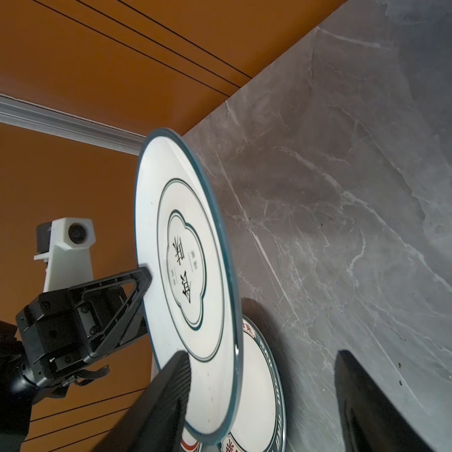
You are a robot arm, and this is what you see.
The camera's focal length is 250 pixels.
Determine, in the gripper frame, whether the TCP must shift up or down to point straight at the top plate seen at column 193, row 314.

Down

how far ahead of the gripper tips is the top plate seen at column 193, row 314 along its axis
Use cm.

About 6.3 cm

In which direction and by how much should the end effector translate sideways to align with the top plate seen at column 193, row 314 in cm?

Left: 4.7 cm

